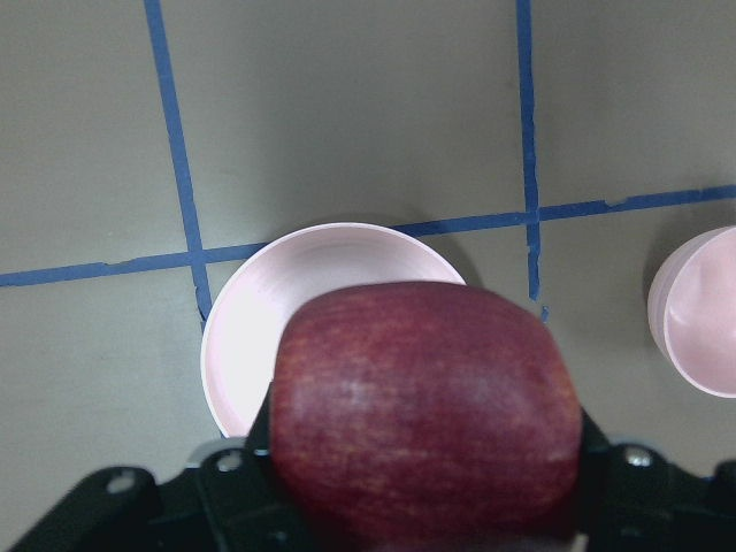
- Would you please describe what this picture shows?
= A black gripper holds a dark red, apple-like object above a pale pink dish on a grey surface marked with blue tape lines, with a pink cup-like container at the right.
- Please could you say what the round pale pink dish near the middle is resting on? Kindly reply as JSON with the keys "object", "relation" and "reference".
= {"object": "pale pink dish", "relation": "on", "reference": "grey surface with blue tape lines"}
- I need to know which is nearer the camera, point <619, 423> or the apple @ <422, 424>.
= apple @ <422, 424>
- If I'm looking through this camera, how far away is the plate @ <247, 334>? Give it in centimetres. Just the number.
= 38.0
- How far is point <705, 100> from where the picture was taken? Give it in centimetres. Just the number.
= 38.2
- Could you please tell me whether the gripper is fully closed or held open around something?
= Held open around an object
